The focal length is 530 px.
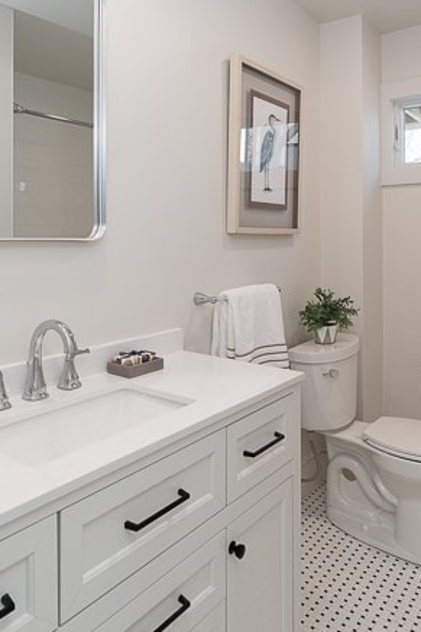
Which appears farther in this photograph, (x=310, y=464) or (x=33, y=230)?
(x=310, y=464)

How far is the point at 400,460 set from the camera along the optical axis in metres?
2.19

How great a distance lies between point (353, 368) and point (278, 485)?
3.70 feet

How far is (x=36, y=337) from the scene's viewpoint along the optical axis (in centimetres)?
131

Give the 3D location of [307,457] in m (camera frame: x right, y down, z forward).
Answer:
(0.48, 0.69, 2.81)

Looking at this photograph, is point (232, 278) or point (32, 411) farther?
point (232, 278)

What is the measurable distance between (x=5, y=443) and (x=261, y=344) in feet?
3.59

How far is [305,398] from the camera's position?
2.37 meters

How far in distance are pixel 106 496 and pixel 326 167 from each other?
216 centimetres

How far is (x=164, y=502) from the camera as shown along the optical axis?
3.66 ft

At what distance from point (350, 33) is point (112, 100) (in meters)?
1.64

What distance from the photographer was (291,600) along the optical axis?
1616 millimetres

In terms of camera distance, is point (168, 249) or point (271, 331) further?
point (271, 331)

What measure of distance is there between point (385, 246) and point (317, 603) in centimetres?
172

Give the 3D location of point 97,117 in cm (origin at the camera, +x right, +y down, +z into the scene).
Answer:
(-33, -57, 145)

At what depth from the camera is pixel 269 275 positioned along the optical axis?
233 cm

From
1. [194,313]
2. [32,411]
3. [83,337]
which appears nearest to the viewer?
[32,411]

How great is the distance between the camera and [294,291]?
8.33ft

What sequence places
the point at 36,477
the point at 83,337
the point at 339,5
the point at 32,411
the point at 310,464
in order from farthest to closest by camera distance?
the point at 310,464
the point at 339,5
the point at 83,337
the point at 32,411
the point at 36,477

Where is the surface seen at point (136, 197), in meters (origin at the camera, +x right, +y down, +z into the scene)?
(-0.23, -0.38, 1.62)

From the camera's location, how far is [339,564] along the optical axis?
2266 mm

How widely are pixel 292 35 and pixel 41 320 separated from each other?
1852 millimetres

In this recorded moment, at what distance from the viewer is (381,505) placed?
2380 mm
